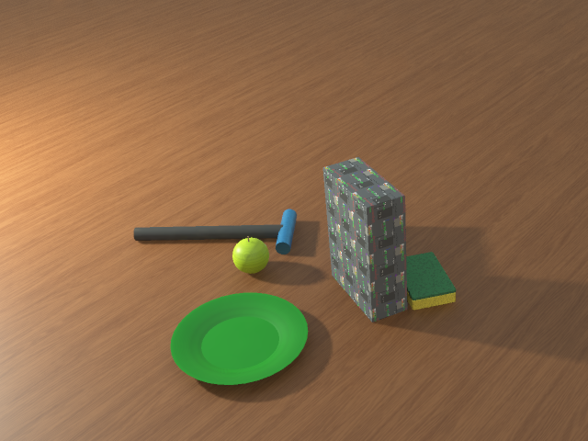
The box seen at (367, 237) appears at a camera distance of 108.3 centimetres.
The image puts the plate seen at (239, 338) at a depth of 115.6 centimetres.
The hammer seen at (226, 232) and the sponge seen at (427, 282) differ in depth, and the closer of them is the sponge.
The spot at pixel (357, 186) appears at a camera distance of 110.6 centimetres.
The image puts the spot at pixel (219, 238) at a depth of 139.2 centimetres.
Comparing the spot at pixel (425, 272) and the spot at pixel (511, 370), the smaller distance from the camera belongs to the spot at pixel (511, 370).
